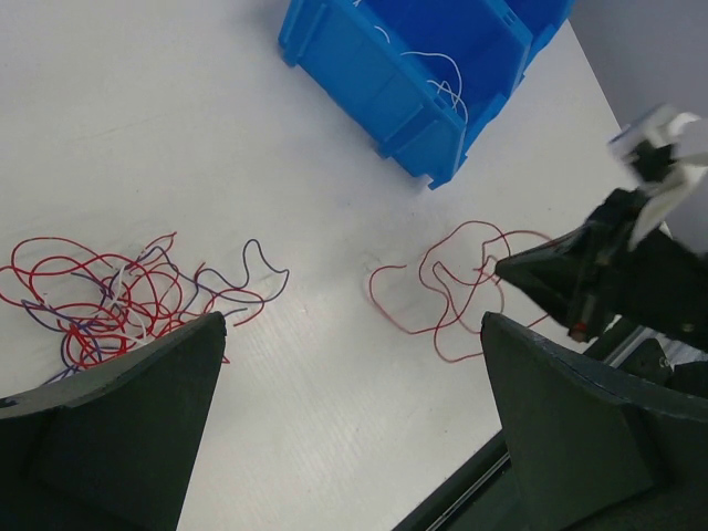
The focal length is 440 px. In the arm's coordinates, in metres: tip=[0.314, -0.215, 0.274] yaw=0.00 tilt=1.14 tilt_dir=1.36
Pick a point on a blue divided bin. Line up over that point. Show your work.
Blue divided bin: pixel (360, 50)
Going straight down, the gripper lands at: (232, 346)
Offset right in the picture ≈ 0.079 m
Offset up in the picture ≈ 0.256 m
Picture right, in the arm's axes = (cos(yaw), sin(yaw)) = (cos(0.00), sin(0.00)) = (1.000, 0.000)
Picture up, in the arm's axes = (-sin(yaw), cos(yaw)) = (0.000, 1.000)
Move = offset right × picture right + offset up × picture up = 0.079 × (1.000, 0.000) + 0.256 × (0.000, 1.000) = (0.079, 0.256) m
New position = tip + move = (0.314, -0.215) + (0.079, 0.256) = (0.393, 0.041) m
Distance to move = √(0.079² + 0.256²) = 0.268 m
Lined up to begin with (within 0.02 m)? 0.268 ≥ 0.02, so no
